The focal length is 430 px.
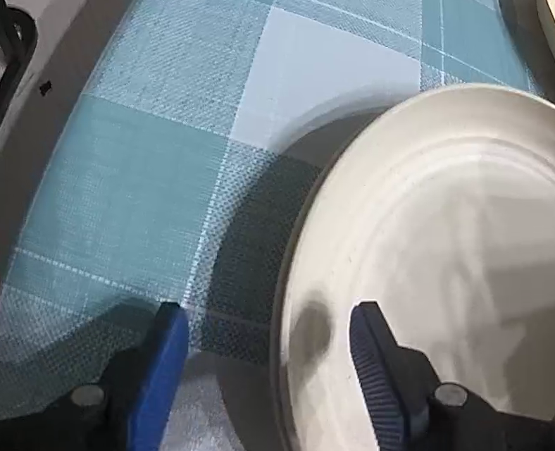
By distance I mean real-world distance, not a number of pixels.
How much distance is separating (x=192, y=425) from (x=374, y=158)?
104 mm

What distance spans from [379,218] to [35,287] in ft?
0.382

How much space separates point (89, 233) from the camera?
13.2cm

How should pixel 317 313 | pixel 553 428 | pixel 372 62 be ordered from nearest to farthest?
pixel 553 428, pixel 317 313, pixel 372 62

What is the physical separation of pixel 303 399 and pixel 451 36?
0.185m

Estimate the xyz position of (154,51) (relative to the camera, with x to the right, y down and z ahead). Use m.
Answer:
(-0.048, -0.067, 0.154)

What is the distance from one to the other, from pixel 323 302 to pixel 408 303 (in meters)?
0.034

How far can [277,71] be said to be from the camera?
16.4 cm

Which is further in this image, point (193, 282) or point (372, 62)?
point (372, 62)

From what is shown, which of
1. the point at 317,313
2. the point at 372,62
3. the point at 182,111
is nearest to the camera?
the point at 317,313

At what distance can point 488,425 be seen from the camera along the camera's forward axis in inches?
2.67

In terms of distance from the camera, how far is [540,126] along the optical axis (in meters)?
0.160

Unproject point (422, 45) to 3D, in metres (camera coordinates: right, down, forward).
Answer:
(0.070, -0.086, 0.188)

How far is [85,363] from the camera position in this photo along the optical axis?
0.398 ft

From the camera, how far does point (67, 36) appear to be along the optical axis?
603mm

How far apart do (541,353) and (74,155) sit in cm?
19.7

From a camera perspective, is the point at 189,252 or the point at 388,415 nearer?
the point at 388,415

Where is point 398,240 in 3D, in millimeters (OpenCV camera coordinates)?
(42, 6, 148)

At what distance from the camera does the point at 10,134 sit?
545 mm

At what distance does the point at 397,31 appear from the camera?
0.187 m

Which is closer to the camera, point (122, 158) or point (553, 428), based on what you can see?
point (553, 428)

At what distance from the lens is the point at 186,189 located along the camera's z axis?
143 mm

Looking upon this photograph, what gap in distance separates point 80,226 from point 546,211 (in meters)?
0.186
